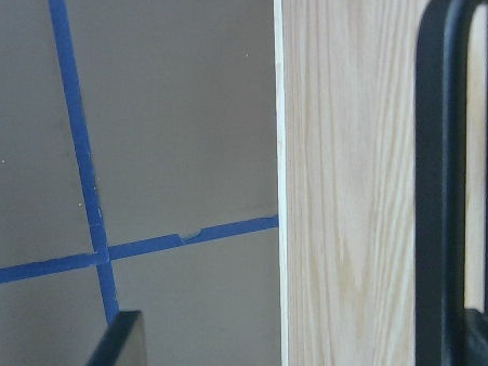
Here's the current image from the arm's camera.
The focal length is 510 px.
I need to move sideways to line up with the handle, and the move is 1.4 inches to the right.
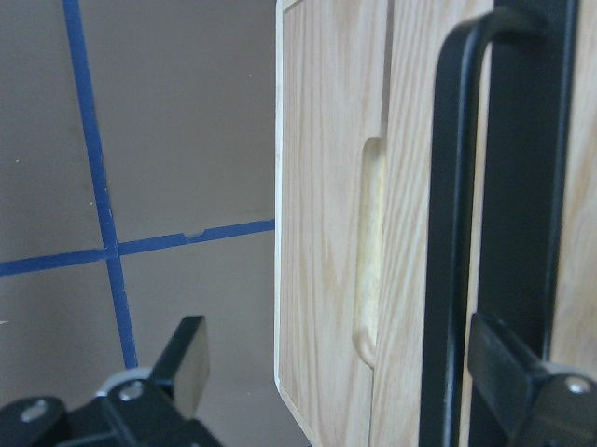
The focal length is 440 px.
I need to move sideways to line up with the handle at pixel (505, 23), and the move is 1.8 inches to the right.
